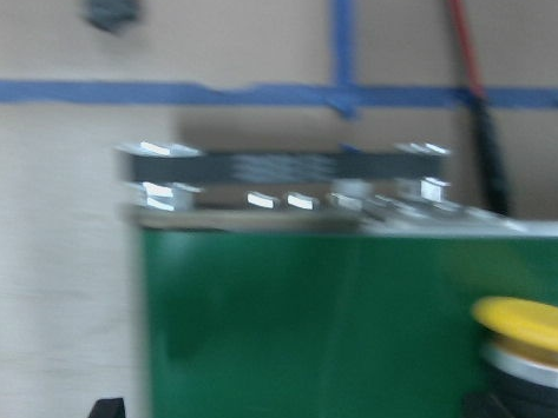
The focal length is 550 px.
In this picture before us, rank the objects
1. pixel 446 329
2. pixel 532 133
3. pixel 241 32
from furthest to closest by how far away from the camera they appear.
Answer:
1. pixel 532 133
2. pixel 241 32
3. pixel 446 329

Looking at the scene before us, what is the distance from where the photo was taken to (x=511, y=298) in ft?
0.69

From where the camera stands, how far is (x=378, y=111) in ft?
0.85

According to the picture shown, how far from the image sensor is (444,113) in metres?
0.26

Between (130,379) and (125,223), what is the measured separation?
0.08 m

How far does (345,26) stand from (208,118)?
7.5 centimetres

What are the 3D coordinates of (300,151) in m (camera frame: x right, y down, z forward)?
(0.010, -0.027, 0.258)

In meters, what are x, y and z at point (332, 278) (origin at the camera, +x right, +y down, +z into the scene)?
(0.020, 0.026, 0.209)

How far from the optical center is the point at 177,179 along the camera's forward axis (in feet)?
0.79

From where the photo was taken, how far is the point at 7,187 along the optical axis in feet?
0.81

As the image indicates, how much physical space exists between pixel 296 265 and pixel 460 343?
0.227 ft

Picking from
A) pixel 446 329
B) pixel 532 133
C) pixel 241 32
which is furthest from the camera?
pixel 532 133

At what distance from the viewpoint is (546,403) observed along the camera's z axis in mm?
206

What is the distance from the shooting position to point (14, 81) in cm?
24.0

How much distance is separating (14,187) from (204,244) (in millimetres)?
102

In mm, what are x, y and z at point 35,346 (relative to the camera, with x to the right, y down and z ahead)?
(-119, 68, 261)

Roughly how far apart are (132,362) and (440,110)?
0.632 feet

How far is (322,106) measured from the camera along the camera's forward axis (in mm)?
257

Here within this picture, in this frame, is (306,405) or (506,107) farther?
(506,107)

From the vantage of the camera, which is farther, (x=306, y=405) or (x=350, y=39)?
(x=350, y=39)

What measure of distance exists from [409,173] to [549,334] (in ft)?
0.30

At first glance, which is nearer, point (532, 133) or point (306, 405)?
point (306, 405)

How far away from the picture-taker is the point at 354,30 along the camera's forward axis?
25.3cm
